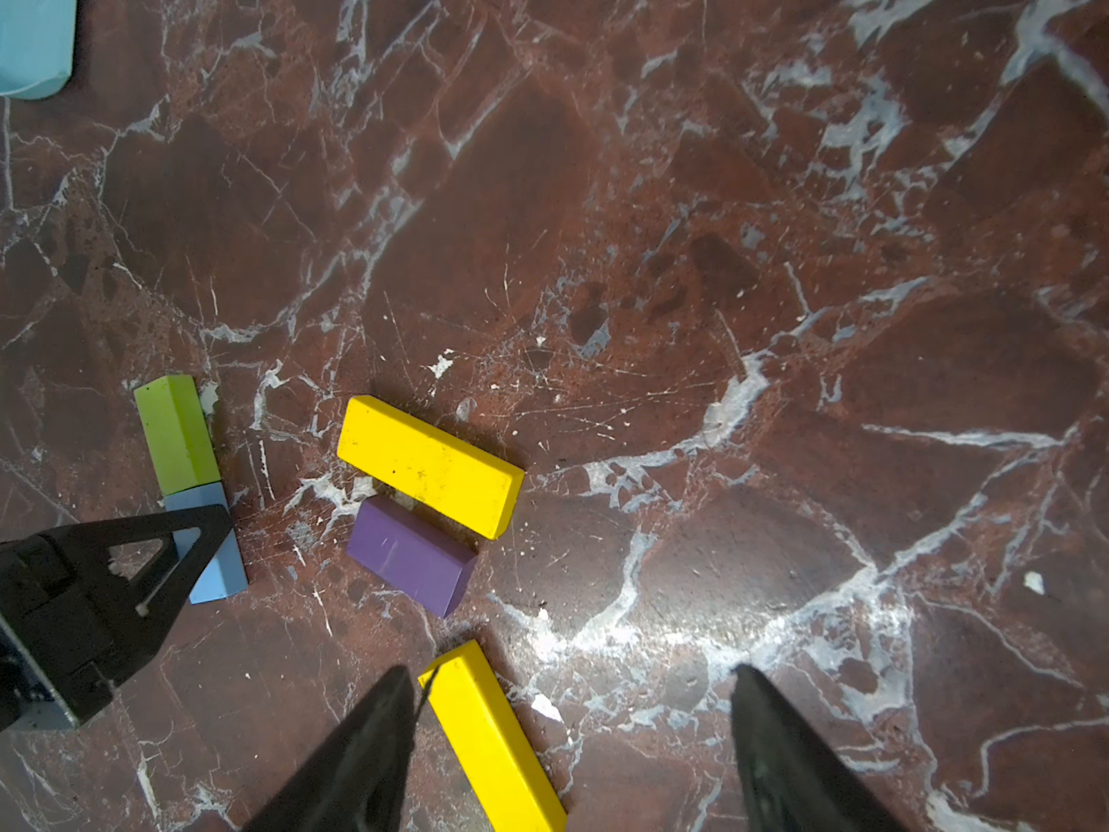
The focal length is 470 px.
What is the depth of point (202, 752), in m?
0.304
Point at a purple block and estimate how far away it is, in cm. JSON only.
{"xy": [420, 561], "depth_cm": 22.3}
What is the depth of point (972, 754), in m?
0.174
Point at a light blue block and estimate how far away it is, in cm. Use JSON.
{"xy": [221, 582], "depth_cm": 26.3}
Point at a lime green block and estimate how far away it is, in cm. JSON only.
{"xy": [166, 400], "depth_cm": 26.2}
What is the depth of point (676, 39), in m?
0.181
